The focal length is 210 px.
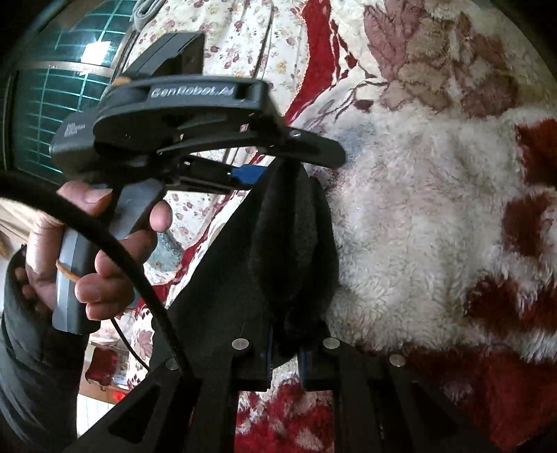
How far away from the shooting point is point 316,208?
0.384 feet

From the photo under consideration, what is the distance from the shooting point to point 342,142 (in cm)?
14.2

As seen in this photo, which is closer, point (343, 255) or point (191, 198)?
point (343, 255)

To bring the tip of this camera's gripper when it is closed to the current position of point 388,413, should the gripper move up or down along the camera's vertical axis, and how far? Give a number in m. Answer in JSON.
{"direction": "down", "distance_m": 0.019}

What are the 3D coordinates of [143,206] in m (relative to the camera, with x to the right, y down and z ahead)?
(-0.076, -0.022, 0.100)

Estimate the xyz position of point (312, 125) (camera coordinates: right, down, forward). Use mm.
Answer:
(33, -125, 195)

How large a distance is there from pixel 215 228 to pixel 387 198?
287 millimetres

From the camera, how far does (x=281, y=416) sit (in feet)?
0.33

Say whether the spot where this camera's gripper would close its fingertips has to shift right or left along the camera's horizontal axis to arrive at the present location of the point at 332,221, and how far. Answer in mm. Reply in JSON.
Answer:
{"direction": "right", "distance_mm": 28}

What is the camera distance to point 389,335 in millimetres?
70

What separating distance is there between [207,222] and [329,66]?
0.48 m

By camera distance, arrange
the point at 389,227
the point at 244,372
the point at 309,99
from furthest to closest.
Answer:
the point at 309,99 → the point at 389,227 → the point at 244,372

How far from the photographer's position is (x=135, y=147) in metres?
0.07

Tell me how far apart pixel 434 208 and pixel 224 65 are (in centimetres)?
50.6

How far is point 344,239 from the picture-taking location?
107mm

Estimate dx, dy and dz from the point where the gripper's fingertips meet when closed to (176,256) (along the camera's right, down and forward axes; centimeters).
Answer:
(-34.5, -0.2, 52.3)

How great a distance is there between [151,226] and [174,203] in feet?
1.68

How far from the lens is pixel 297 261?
0.340 feet

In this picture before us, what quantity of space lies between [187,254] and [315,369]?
627 millimetres

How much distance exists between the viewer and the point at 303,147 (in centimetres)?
9.9

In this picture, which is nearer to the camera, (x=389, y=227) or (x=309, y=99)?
(x=389, y=227)

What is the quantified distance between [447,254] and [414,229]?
0.02 metres

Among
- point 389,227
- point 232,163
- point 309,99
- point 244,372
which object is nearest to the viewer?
point 244,372

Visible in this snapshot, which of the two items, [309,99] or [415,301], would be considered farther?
[309,99]

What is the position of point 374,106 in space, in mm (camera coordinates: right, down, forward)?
(70, -106, 125)

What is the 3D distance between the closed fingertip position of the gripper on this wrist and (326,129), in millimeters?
151

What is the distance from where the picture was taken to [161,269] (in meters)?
0.76
